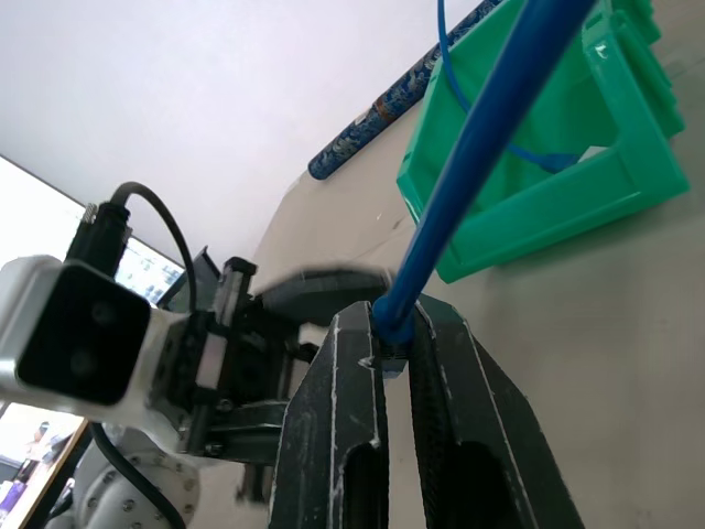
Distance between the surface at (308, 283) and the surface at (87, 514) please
16.8 cm
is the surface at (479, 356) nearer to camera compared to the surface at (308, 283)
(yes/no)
Yes
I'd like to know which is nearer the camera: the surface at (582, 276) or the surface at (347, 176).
The surface at (582, 276)
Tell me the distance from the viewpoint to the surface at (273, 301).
17.4 cm
